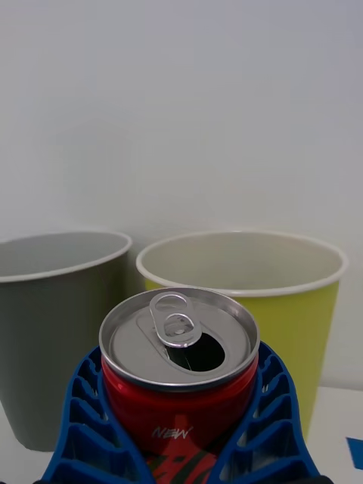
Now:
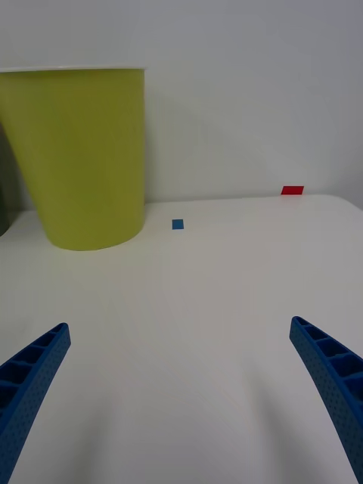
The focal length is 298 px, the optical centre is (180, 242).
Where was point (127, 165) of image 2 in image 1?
[310, 389]
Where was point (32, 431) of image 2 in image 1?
out of view
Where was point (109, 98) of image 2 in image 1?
[308, 321]
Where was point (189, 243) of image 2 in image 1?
out of view
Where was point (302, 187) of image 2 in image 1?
out of view
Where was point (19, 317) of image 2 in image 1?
out of view
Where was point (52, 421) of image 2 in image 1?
out of view
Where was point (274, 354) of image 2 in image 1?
out of view
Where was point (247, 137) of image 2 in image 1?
out of view
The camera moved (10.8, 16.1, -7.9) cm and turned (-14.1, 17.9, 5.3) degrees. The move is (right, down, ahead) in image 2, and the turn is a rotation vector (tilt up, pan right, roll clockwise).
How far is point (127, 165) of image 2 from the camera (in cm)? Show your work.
Same point in image 1: (310, 389)
Lens distortion: small
Without the rotation = (310, 389) rotated by (14.1, -17.9, -5.3) degrees = (211, 292)
Shift in y = 292 - 165 = 127 px
Pixels from centre = 292 - 242 = 50 px
Depth = (focal length * move down - pixels from centre * move ahead) / shift = (298 * 16.1 - 50 * (-7.9)) / 127 = (4797.8 - (-395)) / 127 = 5192.8 / 127 = 40.9 cm
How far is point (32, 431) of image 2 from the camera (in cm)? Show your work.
Same point in image 1: out of view, so can't triangulate
Depth: about 20.9 cm
